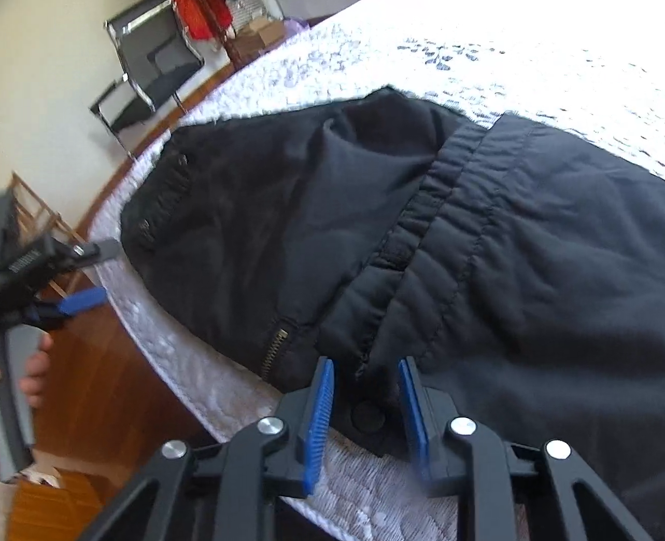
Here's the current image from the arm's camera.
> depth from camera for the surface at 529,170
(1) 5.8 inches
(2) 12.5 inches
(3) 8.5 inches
(1) 5.8 inches
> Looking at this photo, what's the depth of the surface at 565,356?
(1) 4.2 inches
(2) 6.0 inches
(1) 4.2 inches
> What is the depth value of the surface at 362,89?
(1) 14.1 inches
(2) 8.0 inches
(1) 14.1 inches
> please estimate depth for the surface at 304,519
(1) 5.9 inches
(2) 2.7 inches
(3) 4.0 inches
(1) 5.9 inches
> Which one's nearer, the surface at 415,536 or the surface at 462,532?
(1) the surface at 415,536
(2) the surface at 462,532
(2) the surface at 462,532
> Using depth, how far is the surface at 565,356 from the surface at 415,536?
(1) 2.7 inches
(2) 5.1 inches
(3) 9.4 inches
(2) 5.1 inches
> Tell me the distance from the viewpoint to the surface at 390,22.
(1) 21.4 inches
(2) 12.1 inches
(1) 21.4 inches
